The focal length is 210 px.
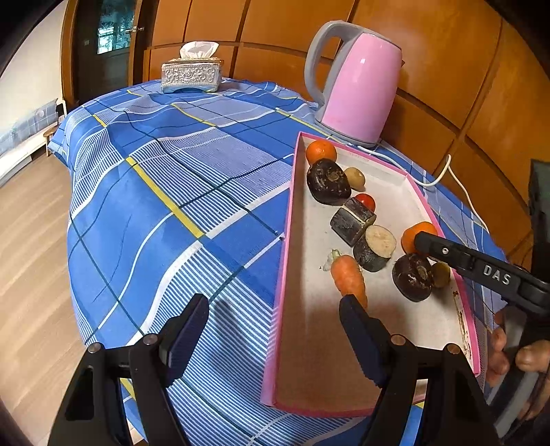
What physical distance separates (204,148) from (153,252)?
0.16 metres

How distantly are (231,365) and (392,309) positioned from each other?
132 mm

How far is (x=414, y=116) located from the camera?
381mm

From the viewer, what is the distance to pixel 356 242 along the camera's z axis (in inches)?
6.85

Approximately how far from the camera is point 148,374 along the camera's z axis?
0.163 feet

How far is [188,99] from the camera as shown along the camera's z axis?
0.39 metres

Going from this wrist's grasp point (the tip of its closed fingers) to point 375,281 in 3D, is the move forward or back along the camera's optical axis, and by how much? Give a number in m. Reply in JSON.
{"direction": "forward", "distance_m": 0.032}

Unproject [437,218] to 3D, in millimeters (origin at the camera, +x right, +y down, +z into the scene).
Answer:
(280, -35, 280)

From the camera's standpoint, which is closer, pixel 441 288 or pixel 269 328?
pixel 269 328

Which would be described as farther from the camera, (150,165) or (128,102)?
(128,102)

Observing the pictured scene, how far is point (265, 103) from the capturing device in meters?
0.42

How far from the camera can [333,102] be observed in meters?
0.32

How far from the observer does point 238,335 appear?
0.412ft

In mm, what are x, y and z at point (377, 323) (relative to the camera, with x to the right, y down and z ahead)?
(47, 38, 81)

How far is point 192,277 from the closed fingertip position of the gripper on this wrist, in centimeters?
5.7

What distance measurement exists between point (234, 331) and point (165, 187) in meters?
0.14

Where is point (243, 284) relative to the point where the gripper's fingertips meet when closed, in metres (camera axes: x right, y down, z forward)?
(-0.020, -0.004, 0.008)

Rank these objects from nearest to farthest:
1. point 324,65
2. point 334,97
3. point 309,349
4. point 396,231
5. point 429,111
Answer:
point 309,349, point 396,231, point 334,97, point 429,111, point 324,65

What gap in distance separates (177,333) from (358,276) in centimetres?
11.8

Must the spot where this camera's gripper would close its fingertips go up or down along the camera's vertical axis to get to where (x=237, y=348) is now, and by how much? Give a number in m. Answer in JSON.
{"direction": "down", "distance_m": 0.037}

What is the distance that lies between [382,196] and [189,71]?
1.834 ft

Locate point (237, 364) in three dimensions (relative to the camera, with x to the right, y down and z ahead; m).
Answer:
(-0.024, 0.085, 0.123)

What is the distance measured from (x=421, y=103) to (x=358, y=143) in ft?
0.85

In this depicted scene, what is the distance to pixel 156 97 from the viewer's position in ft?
1.28

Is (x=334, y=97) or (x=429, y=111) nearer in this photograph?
(x=334, y=97)

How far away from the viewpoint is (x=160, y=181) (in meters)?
0.18

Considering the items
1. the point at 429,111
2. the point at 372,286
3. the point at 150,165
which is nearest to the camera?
the point at 372,286
